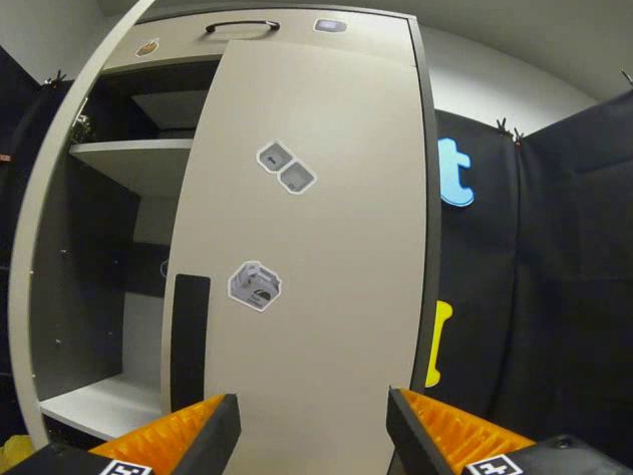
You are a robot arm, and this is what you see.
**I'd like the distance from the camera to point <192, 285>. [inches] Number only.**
10.0

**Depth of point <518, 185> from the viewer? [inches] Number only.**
42.4

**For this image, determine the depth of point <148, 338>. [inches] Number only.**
21.3

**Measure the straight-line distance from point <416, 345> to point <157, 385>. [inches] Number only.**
20.4

